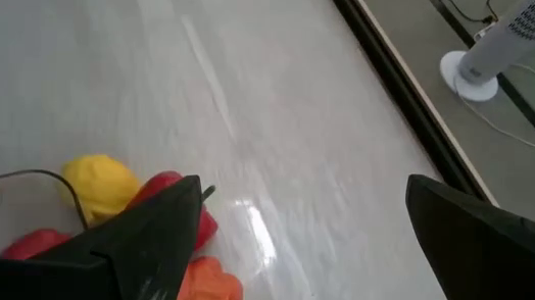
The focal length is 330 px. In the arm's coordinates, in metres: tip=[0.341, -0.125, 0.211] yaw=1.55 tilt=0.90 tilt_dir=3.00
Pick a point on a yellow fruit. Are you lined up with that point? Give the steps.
Yellow fruit: pixel (104, 183)
Where the gripper would land, going straight down: (247, 278)
Offset right in the picture ≈ -0.123 m
Offset up in the picture ≈ 0.063 m
Picture right, in the arm's axes = (cos(yaw), sin(yaw)) = (cos(1.55), sin(1.55)) = (0.021, 1.000)
Picture up, in the arm's axes = (-sin(yaw), cos(yaw)) = (-1.000, 0.021)
Move = offset right * picture right + offset up * picture up = -0.123 * (0.021, 1.000) + 0.063 * (-1.000, 0.021) = (-0.066, -0.122) m
Goal = tip + move = (0.341, -0.125) + (-0.066, -0.122) = (0.275, -0.247) m
Distance to move = sqrt((-0.066)^2 + (-0.122)^2) = 0.139 m
Lined up (within 0.02 m)? 0.139 >= 0.02, so no
